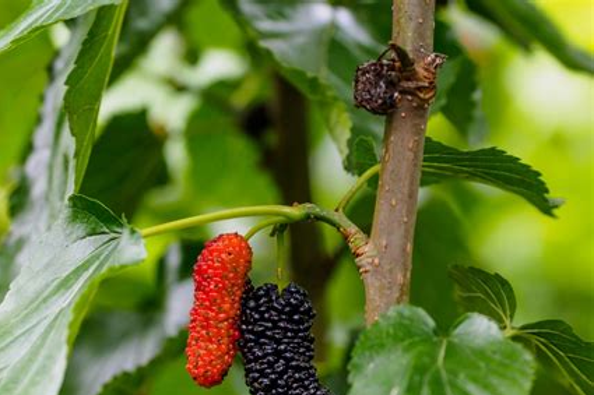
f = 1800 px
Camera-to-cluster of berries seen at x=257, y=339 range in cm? 34.4 cm.
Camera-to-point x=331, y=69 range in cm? 45.1 cm.
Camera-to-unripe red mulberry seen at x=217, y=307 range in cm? 34.8 cm.
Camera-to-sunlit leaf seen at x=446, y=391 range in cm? 31.0 cm.
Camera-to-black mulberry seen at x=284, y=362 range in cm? 34.1 cm.
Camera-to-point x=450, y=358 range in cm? 31.7 cm.
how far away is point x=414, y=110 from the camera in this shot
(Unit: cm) 34.0 cm.
